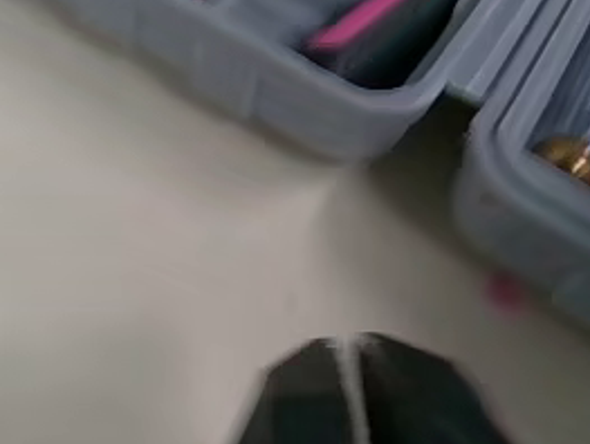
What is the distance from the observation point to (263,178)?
0.505ft

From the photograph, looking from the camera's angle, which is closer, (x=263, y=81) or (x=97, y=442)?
(x=97, y=442)

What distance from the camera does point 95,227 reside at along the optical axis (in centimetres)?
13.9

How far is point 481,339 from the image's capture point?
146mm

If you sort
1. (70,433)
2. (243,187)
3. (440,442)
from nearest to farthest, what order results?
(440,442)
(70,433)
(243,187)

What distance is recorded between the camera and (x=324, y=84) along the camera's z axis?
148 mm

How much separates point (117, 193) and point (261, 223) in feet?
0.079

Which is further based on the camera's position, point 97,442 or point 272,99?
point 272,99

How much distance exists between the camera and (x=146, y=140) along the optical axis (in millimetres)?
152

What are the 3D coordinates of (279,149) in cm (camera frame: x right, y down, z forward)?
(-0.3, -1.3, 16.0)

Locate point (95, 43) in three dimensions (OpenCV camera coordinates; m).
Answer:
(-0.037, -0.033, 0.163)

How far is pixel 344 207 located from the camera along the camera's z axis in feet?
0.509

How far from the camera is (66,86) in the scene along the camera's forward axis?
0.156 m

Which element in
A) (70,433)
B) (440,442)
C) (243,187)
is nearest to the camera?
(440,442)

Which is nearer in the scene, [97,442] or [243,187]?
[97,442]

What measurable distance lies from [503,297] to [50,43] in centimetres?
9.3

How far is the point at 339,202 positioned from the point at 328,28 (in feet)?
0.104

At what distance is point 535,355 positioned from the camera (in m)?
0.146

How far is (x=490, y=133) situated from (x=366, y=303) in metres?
0.034

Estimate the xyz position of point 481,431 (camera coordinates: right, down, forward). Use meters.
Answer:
(0.016, 0.018, 0.074)

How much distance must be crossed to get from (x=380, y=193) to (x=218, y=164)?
3.0 centimetres

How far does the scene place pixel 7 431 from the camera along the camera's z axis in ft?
0.386
